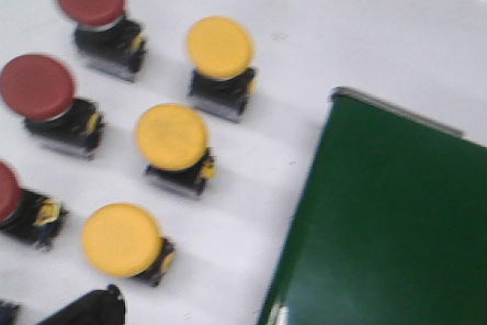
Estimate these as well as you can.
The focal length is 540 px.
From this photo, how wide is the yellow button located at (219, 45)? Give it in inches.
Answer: 1.4 inches or so.
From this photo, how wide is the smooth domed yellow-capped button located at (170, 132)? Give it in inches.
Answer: 1.4 inches or so.
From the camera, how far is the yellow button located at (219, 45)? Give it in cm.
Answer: 30.4 centimetres or so.
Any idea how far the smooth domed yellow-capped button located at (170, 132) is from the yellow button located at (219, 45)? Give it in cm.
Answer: Close to 5.9 centimetres.
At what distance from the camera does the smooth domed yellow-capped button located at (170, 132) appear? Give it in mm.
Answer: Close to 286 millimetres.
